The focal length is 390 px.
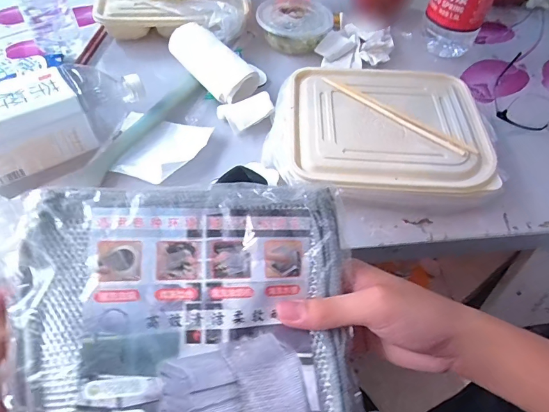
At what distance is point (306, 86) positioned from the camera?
475mm

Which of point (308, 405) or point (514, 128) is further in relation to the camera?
point (514, 128)

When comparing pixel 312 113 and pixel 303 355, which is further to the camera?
pixel 312 113

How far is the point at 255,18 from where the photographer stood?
1.880 ft

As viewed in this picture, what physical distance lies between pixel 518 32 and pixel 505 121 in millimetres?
236

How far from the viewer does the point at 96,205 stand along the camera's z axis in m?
0.24

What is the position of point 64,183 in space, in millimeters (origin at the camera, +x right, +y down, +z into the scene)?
(-226, -24, 415)

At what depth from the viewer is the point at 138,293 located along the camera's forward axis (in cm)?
23.4

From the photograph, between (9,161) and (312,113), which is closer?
(9,161)

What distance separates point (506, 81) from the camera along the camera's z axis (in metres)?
0.57

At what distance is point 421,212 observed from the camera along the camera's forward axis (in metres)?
0.41

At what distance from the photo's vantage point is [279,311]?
247 mm

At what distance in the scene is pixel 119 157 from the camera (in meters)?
0.43

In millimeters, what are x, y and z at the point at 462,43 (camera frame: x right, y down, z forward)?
(286, -248, 589)

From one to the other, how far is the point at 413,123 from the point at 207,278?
0.30 metres

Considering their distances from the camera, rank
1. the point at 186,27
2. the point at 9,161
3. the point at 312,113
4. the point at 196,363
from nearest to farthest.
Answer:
the point at 196,363 < the point at 9,161 < the point at 312,113 < the point at 186,27

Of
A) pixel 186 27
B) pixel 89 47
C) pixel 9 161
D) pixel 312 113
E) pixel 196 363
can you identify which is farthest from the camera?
pixel 89 47

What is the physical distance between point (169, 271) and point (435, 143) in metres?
0.32

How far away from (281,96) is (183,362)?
1.101ft

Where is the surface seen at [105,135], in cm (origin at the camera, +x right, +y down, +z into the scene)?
(-19.4, -8.0, 44.4)

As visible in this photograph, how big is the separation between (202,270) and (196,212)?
37mm

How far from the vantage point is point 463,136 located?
427 millimetres

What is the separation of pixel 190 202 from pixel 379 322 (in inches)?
5.57
